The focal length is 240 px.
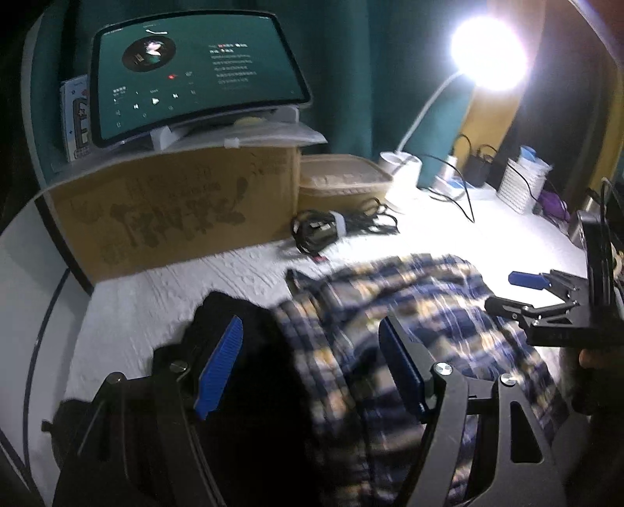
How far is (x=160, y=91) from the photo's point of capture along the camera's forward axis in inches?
5.55

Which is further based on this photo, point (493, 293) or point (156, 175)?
point (493, 293)

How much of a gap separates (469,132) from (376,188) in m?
0.32

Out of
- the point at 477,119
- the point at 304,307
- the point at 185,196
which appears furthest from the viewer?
the point at 477,119

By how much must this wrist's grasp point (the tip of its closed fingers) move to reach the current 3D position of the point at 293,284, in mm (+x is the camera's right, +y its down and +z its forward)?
(-11, -17, 30)

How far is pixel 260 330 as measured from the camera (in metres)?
0.17

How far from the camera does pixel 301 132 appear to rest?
19.5cm

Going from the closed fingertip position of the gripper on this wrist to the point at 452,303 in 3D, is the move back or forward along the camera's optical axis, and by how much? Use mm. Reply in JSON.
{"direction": "forward", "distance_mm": 31}

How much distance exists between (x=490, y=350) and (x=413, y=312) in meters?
0.07

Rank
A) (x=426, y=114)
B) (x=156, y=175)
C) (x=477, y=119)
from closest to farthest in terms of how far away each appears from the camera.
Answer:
(x=156, y=175)
(x=426, y=114)
(x=477, y=119)

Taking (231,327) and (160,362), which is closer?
(231,327)

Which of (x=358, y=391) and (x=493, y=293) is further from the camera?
(x=493, y=293)

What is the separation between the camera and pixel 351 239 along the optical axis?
29.8 cm

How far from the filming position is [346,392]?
0.349ft

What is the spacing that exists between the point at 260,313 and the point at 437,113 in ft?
1.25

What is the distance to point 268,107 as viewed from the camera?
0.21 metres

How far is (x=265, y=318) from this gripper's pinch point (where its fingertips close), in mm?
60

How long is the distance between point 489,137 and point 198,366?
62.5 centimetres

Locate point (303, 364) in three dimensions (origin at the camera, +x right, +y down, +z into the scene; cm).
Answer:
(-0.3, 5.2, 10.9)

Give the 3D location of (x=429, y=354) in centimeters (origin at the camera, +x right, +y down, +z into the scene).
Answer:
(4.6, 3.7, 7.9)

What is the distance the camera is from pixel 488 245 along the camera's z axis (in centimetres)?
31.9

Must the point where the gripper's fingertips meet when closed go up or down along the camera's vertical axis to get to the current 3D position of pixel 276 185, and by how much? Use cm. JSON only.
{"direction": "up", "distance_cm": 10.7}

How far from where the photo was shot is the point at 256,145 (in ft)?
0.57

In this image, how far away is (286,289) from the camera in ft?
0.77

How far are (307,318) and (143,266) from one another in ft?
0.68

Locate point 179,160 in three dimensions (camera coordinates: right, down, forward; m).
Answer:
(-0.108, -0.081, 0.162)

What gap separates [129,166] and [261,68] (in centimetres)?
17.3
